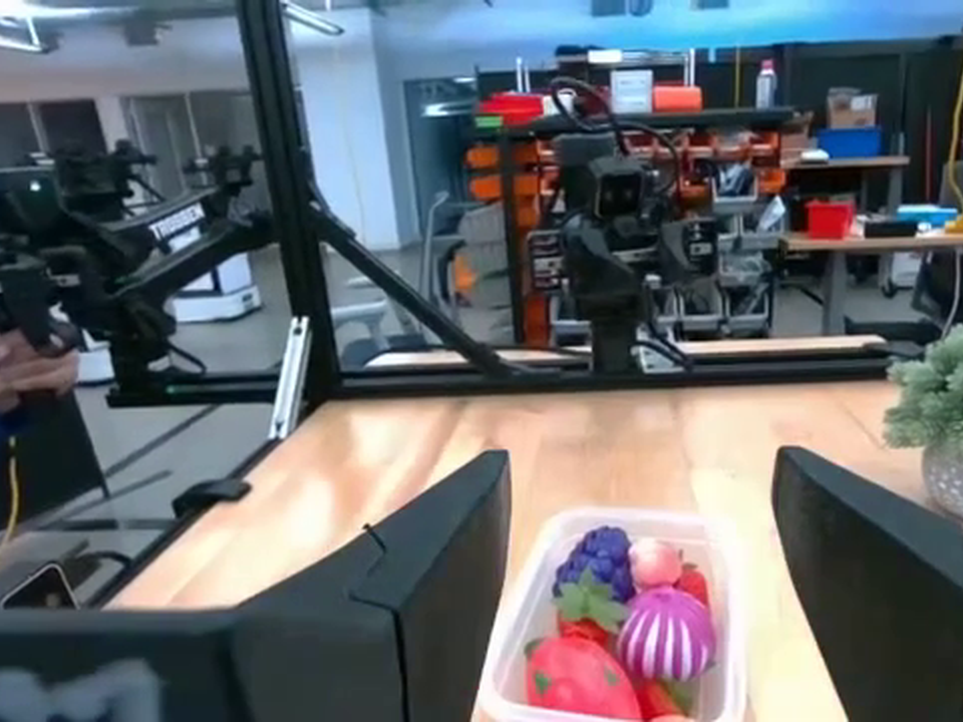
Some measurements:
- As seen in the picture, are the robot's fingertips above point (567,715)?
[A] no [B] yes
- [B]
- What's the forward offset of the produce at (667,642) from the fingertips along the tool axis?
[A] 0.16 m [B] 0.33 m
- [A]
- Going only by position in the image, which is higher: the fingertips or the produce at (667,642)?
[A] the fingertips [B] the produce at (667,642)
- [A]
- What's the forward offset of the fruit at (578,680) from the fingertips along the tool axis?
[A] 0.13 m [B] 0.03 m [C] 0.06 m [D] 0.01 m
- [A]
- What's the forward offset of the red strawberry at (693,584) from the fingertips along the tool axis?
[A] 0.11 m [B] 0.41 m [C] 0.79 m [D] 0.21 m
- [D]
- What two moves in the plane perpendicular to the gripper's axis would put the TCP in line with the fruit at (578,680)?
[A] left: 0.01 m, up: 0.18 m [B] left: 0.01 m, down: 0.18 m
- [B]
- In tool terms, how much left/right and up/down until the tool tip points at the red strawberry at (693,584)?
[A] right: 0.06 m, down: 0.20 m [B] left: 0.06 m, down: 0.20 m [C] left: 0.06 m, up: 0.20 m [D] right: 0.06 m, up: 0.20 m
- [A]
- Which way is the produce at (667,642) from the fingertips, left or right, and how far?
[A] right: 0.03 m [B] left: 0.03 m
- [A]
